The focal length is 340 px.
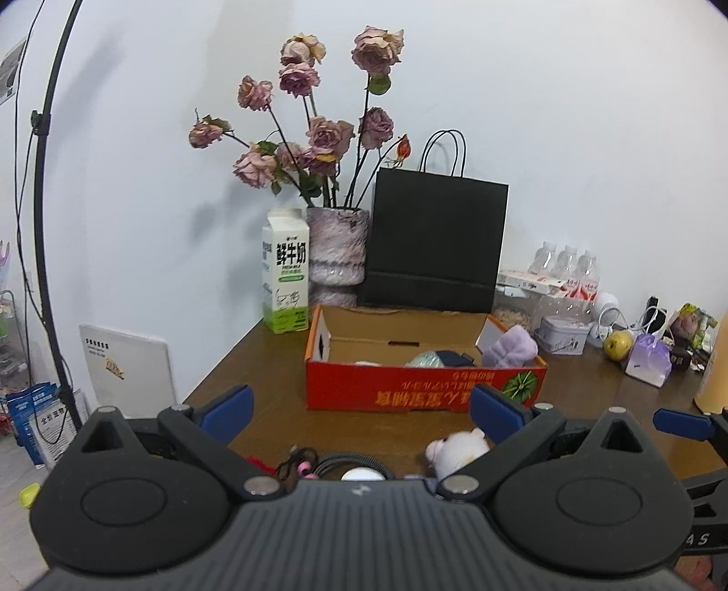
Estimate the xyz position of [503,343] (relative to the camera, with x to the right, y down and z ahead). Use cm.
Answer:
(19.7, 5.7, 44.4)

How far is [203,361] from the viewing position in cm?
87.1

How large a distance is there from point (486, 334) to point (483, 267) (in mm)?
128

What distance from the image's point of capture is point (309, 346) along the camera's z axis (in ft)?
1.401

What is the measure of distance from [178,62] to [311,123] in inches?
22.15

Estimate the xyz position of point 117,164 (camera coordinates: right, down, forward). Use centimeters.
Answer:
(-69.8, -39.6, 72.3)

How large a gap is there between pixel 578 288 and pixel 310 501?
815mm

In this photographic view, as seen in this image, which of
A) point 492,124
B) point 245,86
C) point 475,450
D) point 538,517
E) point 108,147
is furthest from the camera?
point 108,147

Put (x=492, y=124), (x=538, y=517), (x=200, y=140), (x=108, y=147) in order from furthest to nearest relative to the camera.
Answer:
(x=108, y=147), (x=492, y=124), (x=200, y=140), (x=538, y=517)

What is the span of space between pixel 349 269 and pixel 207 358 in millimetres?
511

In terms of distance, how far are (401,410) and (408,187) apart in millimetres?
401

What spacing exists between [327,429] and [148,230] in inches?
29.57

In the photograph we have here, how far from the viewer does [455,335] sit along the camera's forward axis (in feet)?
2.081

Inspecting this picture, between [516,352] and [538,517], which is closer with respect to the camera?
[538,517]

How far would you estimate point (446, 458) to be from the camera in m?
0.287

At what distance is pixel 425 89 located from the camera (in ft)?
2.071

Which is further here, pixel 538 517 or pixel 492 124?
pixel 492 124

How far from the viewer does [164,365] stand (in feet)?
2.877

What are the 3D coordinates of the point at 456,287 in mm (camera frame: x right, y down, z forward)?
(181, -30, 638)

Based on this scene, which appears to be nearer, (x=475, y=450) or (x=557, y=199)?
(x=475, y=450)

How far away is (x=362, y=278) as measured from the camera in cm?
66.2

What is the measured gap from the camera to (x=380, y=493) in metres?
0.057

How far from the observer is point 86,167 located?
0.728 meters
